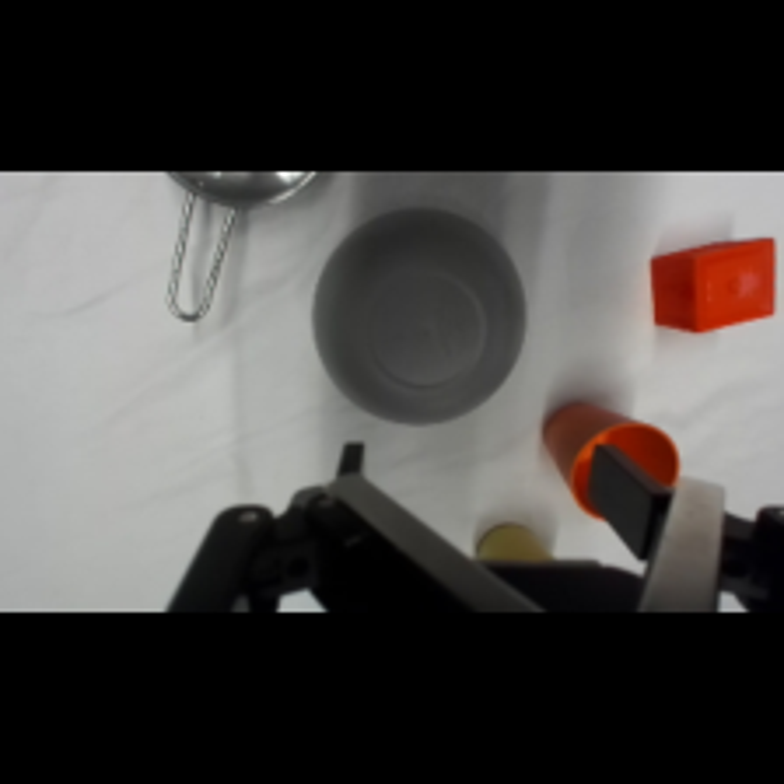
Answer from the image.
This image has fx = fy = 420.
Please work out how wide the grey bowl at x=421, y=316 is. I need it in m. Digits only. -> 0.161
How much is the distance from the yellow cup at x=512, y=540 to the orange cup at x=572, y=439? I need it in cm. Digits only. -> 11.8
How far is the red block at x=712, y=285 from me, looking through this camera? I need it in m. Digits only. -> 0.309
